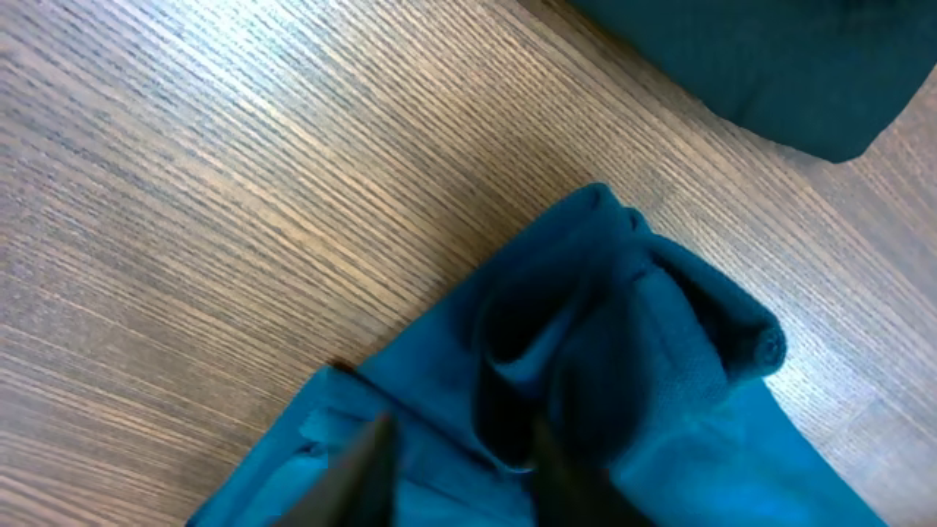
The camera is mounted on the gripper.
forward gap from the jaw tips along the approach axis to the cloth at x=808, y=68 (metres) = 0.073
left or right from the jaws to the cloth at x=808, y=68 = right
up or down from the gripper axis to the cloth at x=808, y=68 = up
